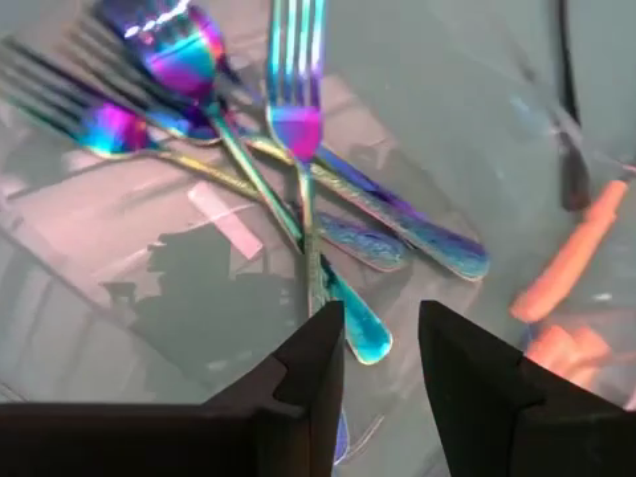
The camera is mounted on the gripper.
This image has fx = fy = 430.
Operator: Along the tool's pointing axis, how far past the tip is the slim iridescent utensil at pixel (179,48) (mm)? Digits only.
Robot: 86
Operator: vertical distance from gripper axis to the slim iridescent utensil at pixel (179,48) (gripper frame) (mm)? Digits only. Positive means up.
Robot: +70
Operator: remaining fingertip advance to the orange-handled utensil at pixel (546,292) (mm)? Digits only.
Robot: 119
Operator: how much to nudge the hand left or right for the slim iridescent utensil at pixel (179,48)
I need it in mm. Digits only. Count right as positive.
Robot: -73
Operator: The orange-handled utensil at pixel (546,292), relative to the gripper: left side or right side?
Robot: right
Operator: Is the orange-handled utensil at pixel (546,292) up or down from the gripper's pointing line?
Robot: down
